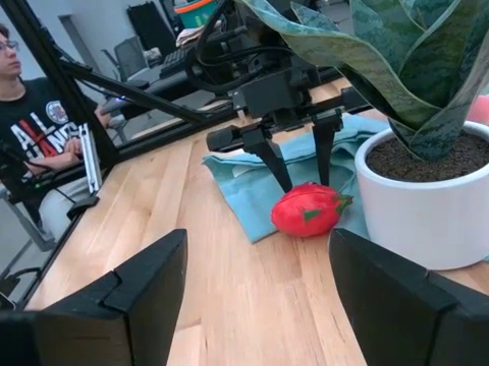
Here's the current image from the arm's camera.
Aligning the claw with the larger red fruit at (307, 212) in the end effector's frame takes 57 mm to the right and 72 mm down.
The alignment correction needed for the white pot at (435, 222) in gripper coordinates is 123 mm to the right and 43 mm down.
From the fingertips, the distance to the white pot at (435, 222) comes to 161 mm.
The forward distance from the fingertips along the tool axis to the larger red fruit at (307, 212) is 171 mm.
